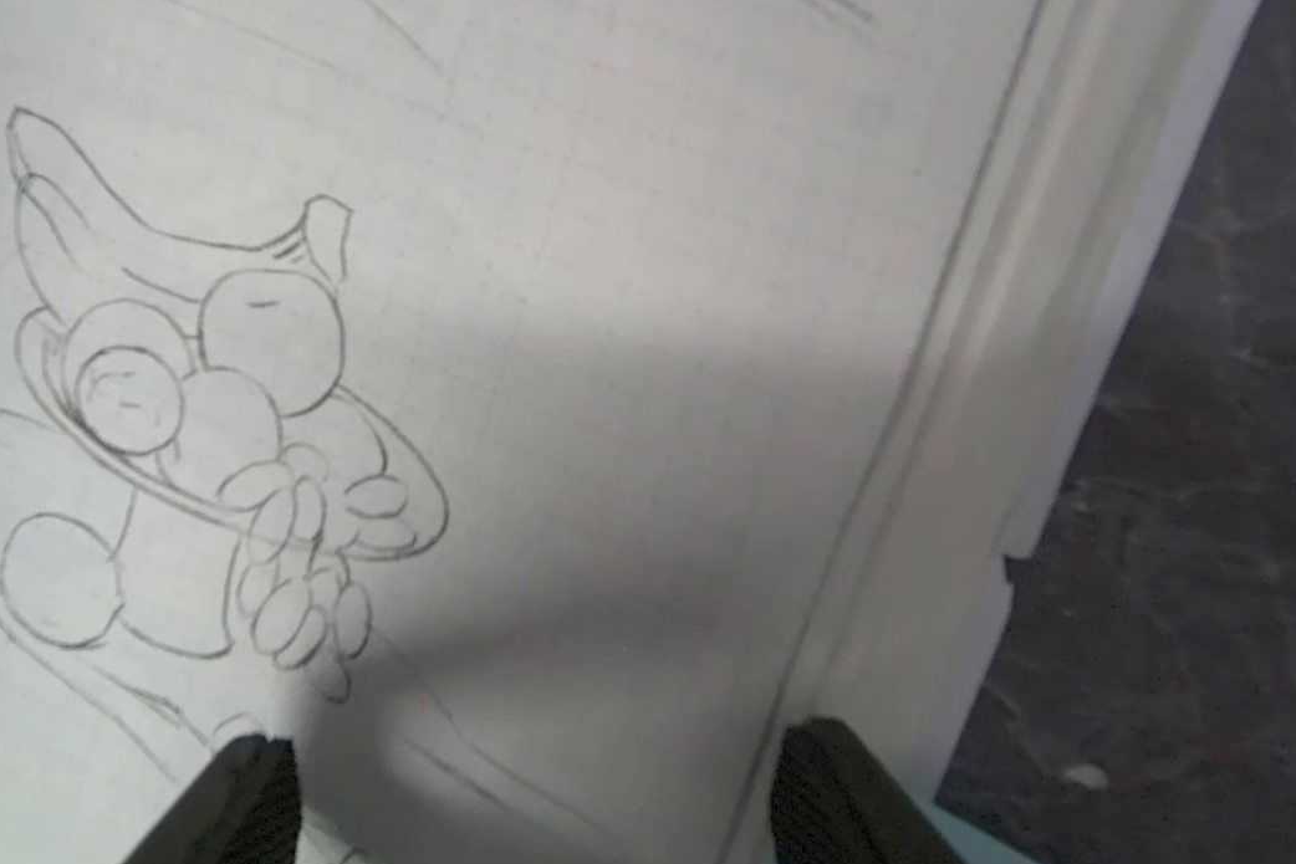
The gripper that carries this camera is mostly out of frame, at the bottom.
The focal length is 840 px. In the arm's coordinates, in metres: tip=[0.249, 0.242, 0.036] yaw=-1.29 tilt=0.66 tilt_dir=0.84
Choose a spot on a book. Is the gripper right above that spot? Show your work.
Book: pixel (392, 275)
Where the gripper would land: (614, 713)
Error right in the image ≈ -0.015 m
Error up in the image ≈ 0.055 m
Image right, in the arm's axes = (cos(yaw), sin(yaw)) = (cos(-1.29), sin(-1.29)) = (0.277, -0.961)
Image up, in the arm's axes = (-sin(yaw), cos(yaw)) = (0.961, 0.277)
Move = error right · image right + error up · image up = -0.015 · (0.277, -0.961) + 0.055 · (0.961, 0.277) = (0.049, 0.030) m
New position = tip + move = (0.249, 0.242) + (0.049, 0.030) = (0.298, 0.272) m
Length of the move = √(0.049² + 0.030²) = 0.057 m
Lined up (within 0.02 m)? 0.057 ≥ 0.02, so no
